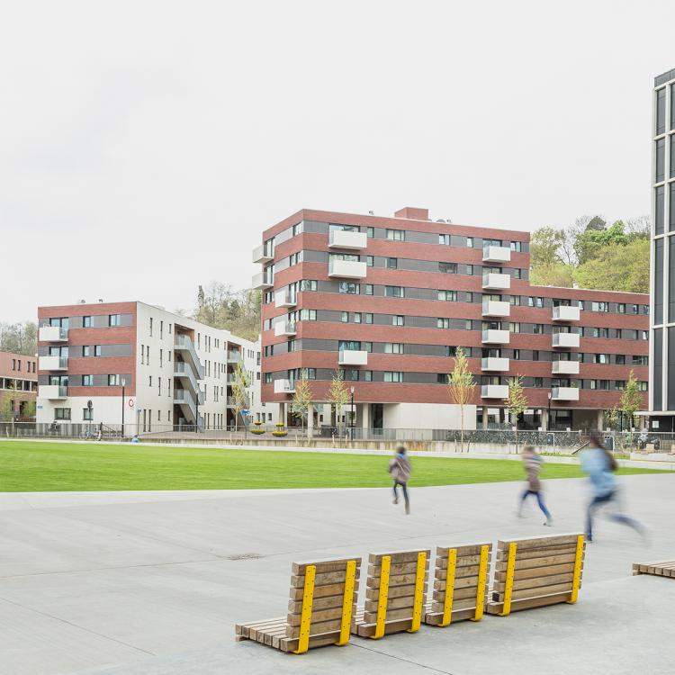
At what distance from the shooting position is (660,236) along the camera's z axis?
2559 inches

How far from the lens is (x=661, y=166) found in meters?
65.4

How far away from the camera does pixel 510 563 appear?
9.30 metres

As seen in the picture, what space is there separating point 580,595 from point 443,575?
2.34m

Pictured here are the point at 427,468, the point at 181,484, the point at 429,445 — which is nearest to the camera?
the point at 181,484

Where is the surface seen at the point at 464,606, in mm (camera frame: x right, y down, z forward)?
(1271, 2682, 8930)

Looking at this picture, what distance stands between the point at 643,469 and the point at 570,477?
11.1 meters

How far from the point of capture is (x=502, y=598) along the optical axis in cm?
923

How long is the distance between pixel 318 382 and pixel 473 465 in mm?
37703

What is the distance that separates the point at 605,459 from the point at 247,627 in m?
8.70

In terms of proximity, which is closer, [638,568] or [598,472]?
[638,568]

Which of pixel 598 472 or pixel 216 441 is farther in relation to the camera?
pixel 216 441

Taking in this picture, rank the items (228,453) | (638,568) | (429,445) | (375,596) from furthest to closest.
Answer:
(429,445) → (228,453) → (638,568) → (375,596)

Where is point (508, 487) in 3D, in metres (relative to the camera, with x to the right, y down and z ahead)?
(5.31, 4.66, 27.84)

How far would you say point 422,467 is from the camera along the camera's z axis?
38.9m

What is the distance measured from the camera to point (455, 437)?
70125mm

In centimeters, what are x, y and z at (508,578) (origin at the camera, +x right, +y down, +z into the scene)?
(176, 249, 924)

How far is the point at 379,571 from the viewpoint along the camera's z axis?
832cm

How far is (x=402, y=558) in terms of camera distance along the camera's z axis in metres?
8.48

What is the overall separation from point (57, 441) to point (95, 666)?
64.7 m

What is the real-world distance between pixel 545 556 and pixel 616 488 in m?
5.70

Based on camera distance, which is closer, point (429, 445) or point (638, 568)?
point (638, 568)

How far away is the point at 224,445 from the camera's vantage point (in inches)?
2751
